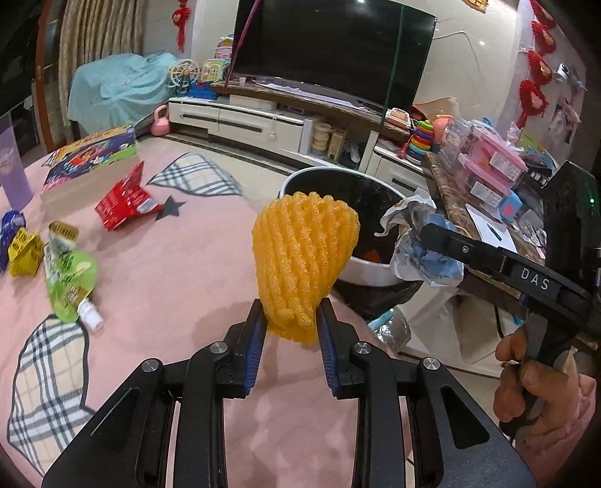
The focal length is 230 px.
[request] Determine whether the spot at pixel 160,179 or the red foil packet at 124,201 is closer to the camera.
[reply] The red foil packet at 124,201
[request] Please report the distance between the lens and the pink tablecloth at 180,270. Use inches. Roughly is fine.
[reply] Approx. 8 in
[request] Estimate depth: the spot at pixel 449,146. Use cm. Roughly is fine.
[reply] Approx. 64 cm
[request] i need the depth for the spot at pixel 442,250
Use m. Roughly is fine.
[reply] Approx. 0.14 m
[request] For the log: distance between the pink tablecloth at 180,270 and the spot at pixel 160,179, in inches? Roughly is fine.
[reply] Approx. 7 in
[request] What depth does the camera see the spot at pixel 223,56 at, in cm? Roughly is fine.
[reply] Approx. 127 cm
